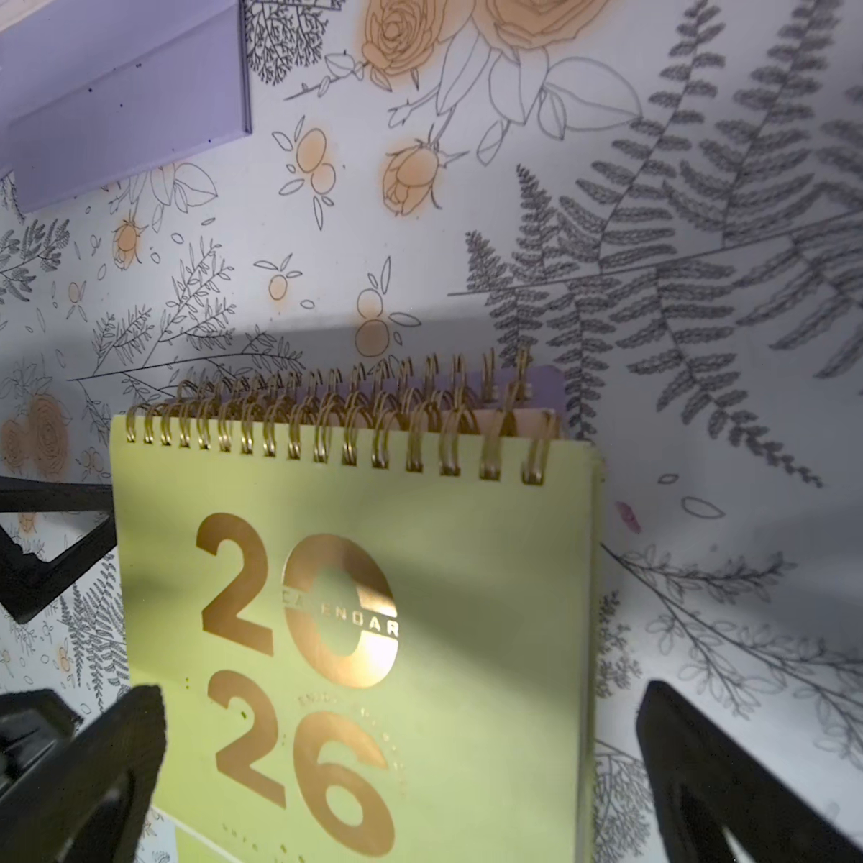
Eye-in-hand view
(1) How should the jaws travel relative to themselves to get to the yellow-green calendar at [359, 570]?
Solution: Left 0.9 cm, then up 0.7 cm, then forward 3.0 cm
